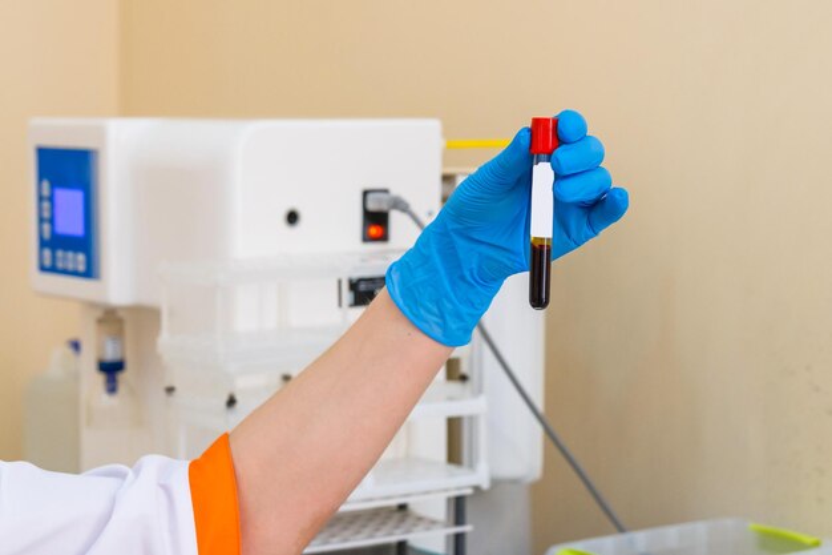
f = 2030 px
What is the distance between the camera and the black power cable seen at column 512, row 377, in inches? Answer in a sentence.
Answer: The black power cable seen at column 512, row 377 appears at a camera distance of 69.5 in.
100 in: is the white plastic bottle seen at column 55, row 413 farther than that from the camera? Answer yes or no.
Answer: No.
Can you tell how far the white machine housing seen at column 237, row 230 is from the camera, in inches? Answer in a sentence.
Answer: The range from the camera to the white machine housing seen at column 237, row 230 is 67.2 in.
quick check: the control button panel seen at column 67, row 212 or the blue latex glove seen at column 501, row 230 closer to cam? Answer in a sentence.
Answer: Of the control button panel seen at column 67, row 212 and the blue latex glove seen at column 501, row 230, the shallower in depth is the blue latex glove.
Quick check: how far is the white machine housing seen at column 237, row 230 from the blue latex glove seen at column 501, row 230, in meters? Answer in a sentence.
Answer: The distance separating the white machine housing seen at column 237, row 230 and the blue latex glove seen at column 501, row 230 is roughly 0.401 m.
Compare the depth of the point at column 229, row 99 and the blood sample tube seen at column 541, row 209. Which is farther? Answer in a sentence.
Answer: Comparing the point at column 229, row 99 with the blood sample tube seen at column 541, row 209, the object at greater depth is the point at column 229, row 99.
